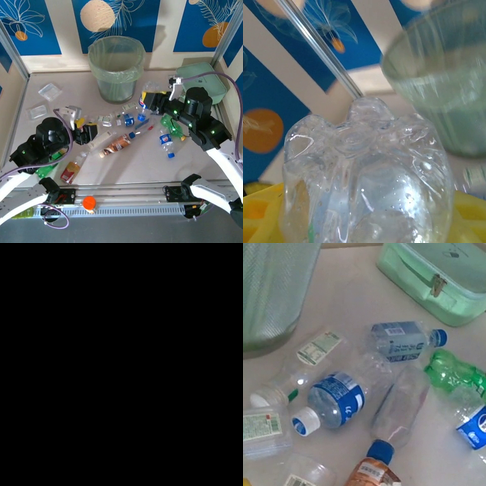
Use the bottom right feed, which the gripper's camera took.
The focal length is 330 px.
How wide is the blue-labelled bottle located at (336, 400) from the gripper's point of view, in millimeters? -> I'd put it at 60 mm.
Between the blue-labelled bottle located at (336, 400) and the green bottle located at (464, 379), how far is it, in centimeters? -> That's roughly 22.7 cm.
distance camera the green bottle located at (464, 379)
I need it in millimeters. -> Looks like 516 mm.
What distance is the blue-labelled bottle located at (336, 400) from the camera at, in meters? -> Roughly 0.396 m.
